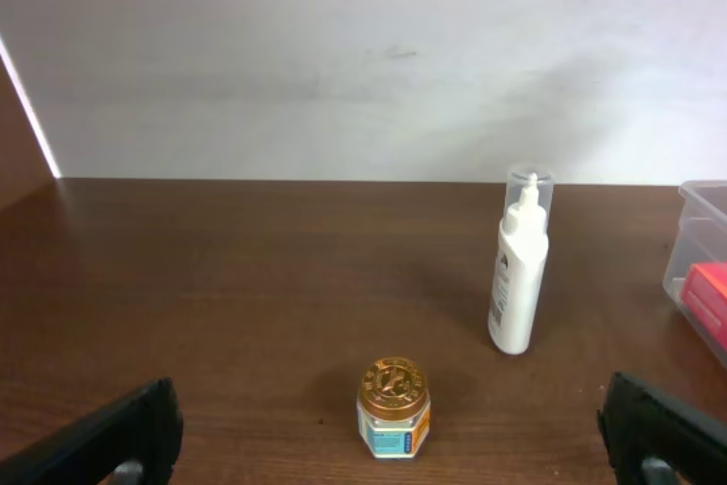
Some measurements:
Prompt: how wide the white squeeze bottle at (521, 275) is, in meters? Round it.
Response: 0.03 meters

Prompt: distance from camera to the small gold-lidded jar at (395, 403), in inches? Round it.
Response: 10 inches

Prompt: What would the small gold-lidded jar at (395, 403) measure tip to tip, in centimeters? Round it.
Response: 6 centimeters

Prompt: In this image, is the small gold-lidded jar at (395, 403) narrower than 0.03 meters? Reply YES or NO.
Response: NO

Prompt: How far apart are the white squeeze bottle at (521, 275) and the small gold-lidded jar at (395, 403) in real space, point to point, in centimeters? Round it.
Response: 12 centimeters

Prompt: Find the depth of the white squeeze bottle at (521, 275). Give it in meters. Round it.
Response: 0.30 meters

